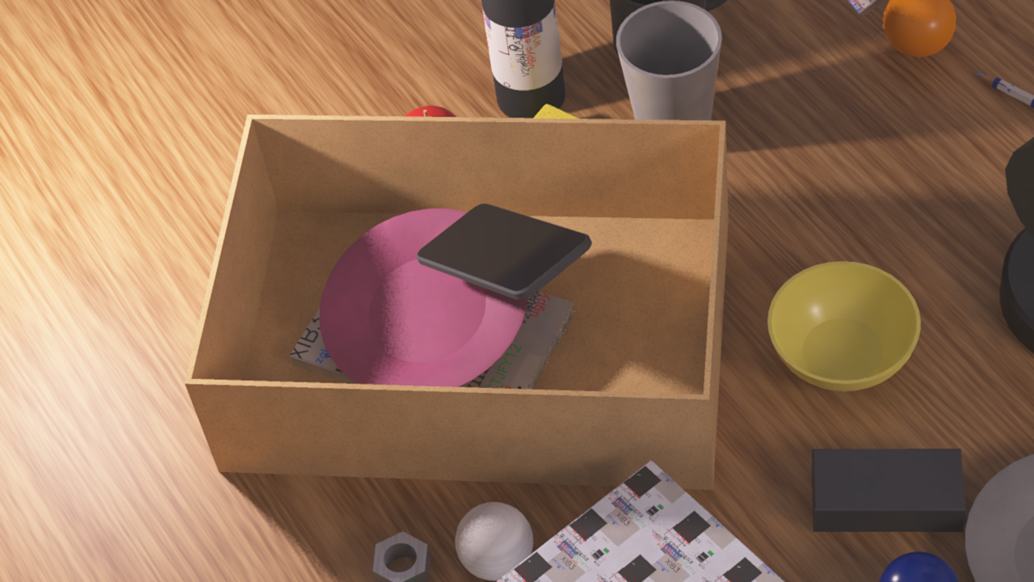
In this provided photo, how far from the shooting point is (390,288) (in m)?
1.715

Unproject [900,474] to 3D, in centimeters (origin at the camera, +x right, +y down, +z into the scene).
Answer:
(27.8, 13.3, 156.0)

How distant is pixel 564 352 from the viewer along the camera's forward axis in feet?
5.548

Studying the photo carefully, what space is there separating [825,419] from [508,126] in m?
0.335

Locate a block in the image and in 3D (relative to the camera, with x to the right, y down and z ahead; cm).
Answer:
(888, 490), at (26.8, 14.4, 155.4)

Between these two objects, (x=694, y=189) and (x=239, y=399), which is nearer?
(x=239, y=399)

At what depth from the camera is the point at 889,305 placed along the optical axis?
1665mm

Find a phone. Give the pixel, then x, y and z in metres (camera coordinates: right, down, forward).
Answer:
[504, 250], at (-0.009, -0.030, 1.629)

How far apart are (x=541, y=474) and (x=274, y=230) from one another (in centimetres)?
34.1

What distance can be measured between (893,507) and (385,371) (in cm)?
40.3

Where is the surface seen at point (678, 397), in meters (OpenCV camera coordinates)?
(0.113, 0.075, 1.514)

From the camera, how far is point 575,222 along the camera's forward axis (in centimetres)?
176.8

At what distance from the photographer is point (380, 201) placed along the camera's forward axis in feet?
5.847

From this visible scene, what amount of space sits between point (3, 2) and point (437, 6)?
0.409m

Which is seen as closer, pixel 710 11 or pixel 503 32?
pixel 503 32

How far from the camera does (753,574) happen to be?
1.492 metres

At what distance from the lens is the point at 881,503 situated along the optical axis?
5.077 feet

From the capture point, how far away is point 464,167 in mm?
1736
